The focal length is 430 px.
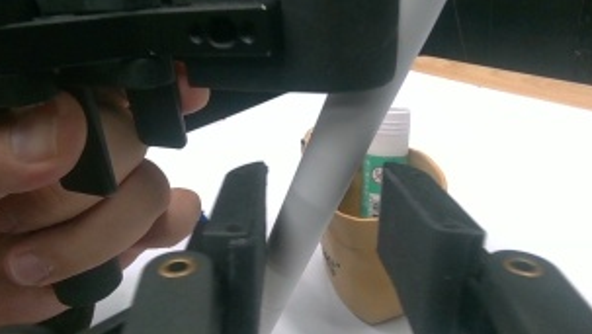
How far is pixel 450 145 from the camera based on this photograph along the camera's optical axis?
402 mm

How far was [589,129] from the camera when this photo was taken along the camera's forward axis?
0.383 meters

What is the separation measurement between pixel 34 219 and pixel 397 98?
462mm

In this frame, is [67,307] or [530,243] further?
[530,243]

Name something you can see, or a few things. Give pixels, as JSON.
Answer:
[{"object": "green-labelled tube", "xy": [381, 165]}]

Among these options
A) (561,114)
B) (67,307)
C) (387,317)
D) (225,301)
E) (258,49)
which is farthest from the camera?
(561,114)

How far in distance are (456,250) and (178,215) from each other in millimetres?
98

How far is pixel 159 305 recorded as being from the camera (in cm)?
7.4

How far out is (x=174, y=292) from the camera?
0.254ft

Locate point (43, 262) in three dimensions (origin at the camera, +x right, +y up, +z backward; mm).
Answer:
(-65, -25, -106)

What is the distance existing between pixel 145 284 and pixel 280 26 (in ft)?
0.175

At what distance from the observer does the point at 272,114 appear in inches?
21.23

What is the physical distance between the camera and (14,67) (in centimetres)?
6.0

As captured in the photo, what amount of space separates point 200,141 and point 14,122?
43.8 cm

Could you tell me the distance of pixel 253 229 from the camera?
92mm

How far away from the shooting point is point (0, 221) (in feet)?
0.321

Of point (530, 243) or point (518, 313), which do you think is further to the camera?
point (530, 243)

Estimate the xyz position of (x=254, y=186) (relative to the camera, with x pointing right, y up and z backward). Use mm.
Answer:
(-11, -5, -110)
